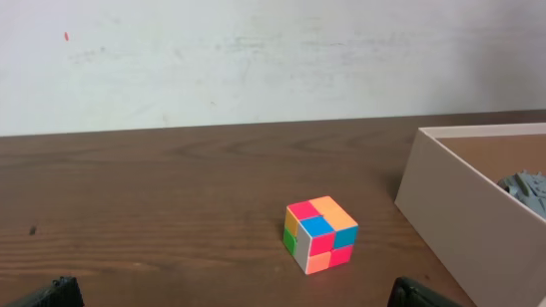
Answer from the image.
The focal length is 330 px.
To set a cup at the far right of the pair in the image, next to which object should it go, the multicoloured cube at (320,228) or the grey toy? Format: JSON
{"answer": "the grey toy"}
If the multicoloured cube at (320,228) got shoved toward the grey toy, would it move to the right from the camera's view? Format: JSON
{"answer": "yes"}
